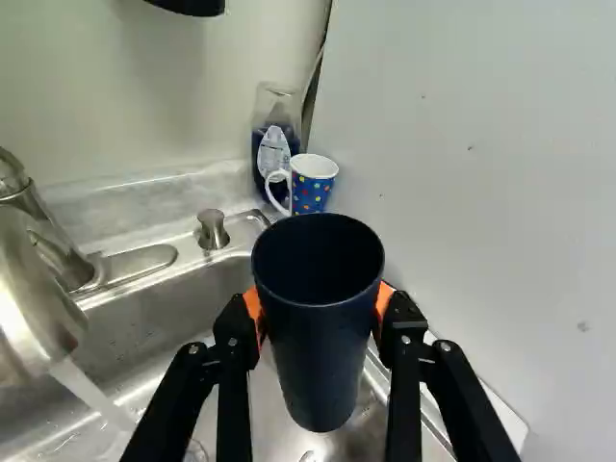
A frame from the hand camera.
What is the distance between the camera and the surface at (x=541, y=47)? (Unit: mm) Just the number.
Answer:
193
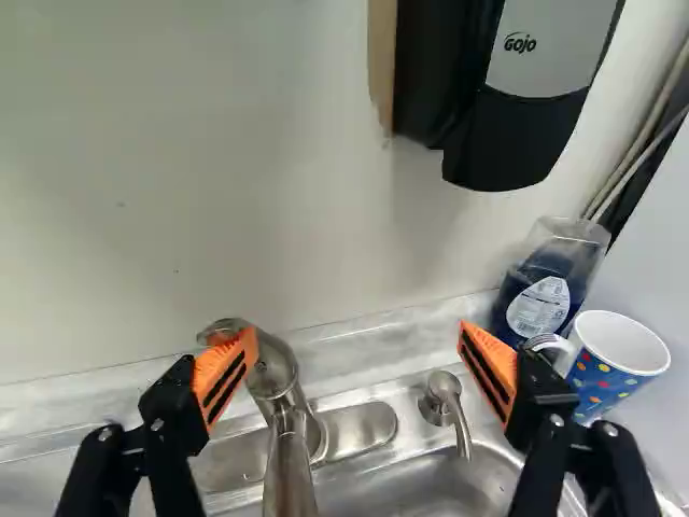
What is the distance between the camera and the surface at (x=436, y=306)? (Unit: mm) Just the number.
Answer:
393
